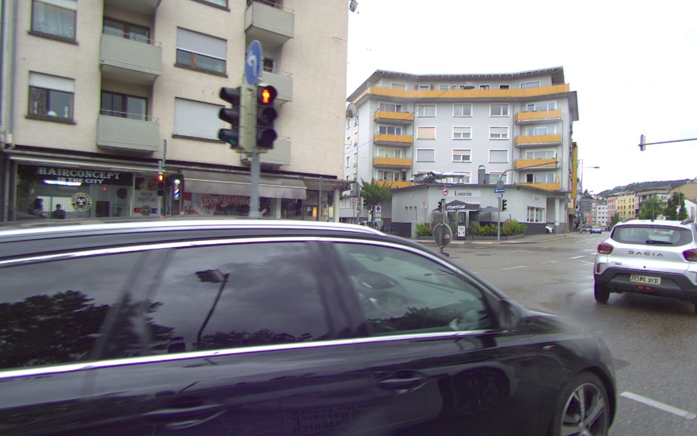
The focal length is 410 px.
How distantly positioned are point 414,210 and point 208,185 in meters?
25.3

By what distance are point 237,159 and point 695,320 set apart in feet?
54.2

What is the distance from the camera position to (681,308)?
20.8ft

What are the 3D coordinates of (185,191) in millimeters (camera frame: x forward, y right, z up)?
(17597, -7052, 1099)

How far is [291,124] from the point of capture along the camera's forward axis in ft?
66.3

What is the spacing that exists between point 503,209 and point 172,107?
2864 cm

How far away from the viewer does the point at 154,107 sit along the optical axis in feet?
54.1

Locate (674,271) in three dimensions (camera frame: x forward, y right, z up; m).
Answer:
(6.11, 4.70, -0.74)

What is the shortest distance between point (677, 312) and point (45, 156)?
58.7 feet

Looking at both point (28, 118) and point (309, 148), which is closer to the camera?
point (28, 118)

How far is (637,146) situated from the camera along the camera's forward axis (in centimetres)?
2472

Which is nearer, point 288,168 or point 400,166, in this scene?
point 288,168

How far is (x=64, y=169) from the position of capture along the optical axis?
593 inches

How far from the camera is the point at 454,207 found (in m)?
37.3

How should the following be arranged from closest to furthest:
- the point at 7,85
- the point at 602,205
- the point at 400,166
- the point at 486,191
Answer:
1. the point at 602,205
2. the point at 7,85
3. the point at 486,191
4. the point at 400,166

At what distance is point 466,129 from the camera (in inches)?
2081

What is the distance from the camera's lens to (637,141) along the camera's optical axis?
24.5 m

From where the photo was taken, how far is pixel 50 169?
14714 mm

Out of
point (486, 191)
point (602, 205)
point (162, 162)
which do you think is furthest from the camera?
point (486, 191)

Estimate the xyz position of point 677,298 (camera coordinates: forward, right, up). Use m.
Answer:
(6.37, 4.93, -1.16)

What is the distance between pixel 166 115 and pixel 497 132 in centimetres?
4484

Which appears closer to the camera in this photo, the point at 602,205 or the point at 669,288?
the point at 669,288

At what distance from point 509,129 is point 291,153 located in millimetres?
40181
